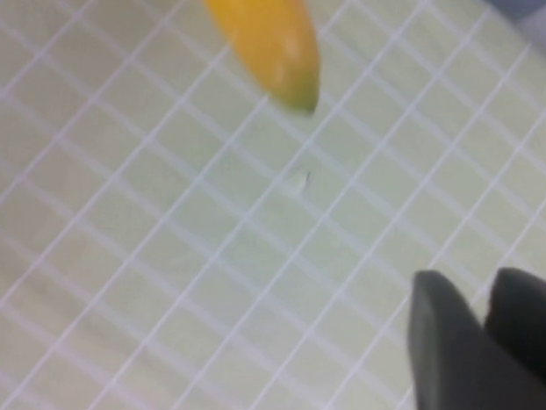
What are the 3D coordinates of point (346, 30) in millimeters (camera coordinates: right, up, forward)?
(65, 154, 475)

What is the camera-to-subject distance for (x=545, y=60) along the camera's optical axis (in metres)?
0.514

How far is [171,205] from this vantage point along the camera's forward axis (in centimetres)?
42.2

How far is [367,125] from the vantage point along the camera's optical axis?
1.525 ft

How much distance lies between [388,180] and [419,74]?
10.4cm

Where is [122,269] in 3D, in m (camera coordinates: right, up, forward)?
(-0.115, -0.049, 0.407)

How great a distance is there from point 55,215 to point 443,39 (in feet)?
1.210

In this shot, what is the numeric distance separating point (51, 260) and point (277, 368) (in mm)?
191

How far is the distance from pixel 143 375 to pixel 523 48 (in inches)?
17.59

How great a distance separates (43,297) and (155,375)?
0.101 metres

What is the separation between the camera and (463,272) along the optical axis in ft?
1.512

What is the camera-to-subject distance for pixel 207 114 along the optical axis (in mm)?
438

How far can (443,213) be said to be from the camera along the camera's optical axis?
1.530ft

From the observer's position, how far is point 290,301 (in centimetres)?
42.8

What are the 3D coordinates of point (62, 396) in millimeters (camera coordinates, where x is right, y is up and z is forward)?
(-152, -139, 386)

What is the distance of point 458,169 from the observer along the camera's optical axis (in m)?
0.476

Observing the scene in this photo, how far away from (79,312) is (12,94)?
0.174 meters

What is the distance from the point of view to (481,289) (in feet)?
1.518
